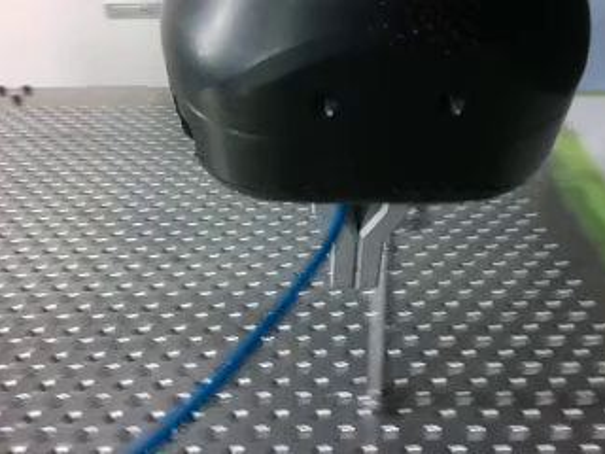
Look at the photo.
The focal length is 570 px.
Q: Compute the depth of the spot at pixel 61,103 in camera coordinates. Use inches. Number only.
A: 25.0
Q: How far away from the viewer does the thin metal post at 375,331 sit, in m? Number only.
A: 0.256
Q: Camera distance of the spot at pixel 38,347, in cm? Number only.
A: 31.9
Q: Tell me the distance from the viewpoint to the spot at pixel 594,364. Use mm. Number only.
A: 299
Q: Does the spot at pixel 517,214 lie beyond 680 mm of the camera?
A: No
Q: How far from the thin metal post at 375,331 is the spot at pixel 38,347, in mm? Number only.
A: 190
